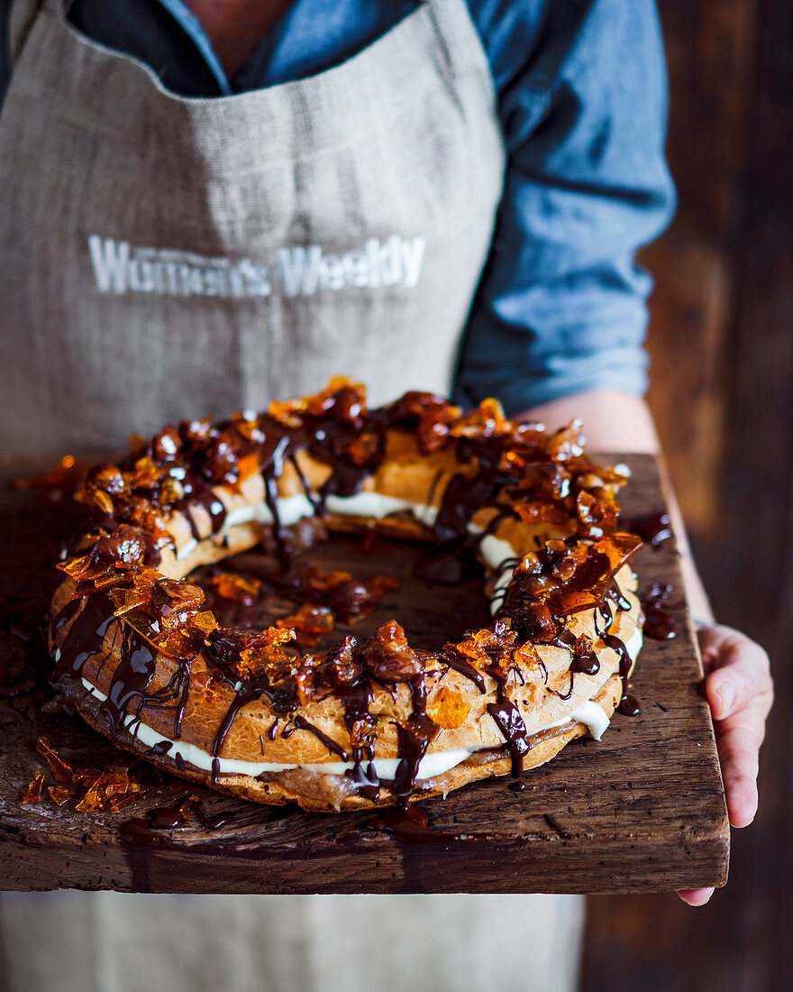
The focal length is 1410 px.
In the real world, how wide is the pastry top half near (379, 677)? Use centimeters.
around 24.5 centimeters
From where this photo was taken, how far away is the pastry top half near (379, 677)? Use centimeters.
around 56.0 centimeters
